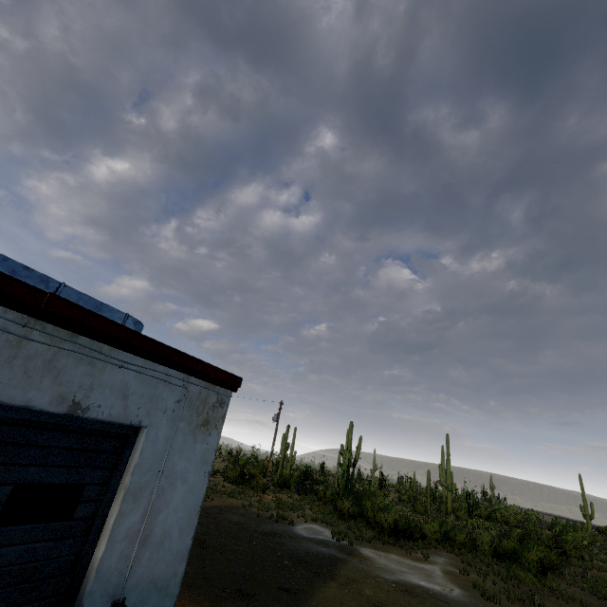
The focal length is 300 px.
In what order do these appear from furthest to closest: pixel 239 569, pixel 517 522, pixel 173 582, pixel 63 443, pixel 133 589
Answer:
pixel 517 522 > pixel 239 569 > pixel 173 582 > pixel 133 589 > pixel 63 443

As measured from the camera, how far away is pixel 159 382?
4.11 meters

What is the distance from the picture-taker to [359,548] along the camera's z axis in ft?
51.2

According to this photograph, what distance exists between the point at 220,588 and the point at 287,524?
11.1m

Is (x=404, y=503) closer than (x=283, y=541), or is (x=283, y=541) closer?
(x=283, y=541)

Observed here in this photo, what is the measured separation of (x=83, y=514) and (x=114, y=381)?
4.77 ft

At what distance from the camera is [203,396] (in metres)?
4.74

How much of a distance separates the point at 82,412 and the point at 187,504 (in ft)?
7.03

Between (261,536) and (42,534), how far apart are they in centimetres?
1356

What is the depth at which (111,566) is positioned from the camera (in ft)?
11.3

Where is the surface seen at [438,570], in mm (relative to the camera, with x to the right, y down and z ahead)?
(6481, 12804, 14555)

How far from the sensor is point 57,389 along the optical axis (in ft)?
10.2

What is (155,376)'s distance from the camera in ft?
13.3

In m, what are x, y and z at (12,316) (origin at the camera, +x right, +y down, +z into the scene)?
(-2.72, 0.12, 2.84)

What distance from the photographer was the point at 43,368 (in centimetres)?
301

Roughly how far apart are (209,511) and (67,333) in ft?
57.9

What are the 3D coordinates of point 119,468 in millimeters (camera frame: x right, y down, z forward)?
(-2238, 1996, 3682)

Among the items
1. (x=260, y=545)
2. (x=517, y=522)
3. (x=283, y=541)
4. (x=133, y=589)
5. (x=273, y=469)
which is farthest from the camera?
(x=273, y=469)

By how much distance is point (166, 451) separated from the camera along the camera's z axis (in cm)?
412

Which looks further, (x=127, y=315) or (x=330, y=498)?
(x=330, y=498)

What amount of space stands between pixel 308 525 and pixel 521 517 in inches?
2056

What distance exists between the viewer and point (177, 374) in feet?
14.3

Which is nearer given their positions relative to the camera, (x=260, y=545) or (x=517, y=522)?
(x=260, y=545)
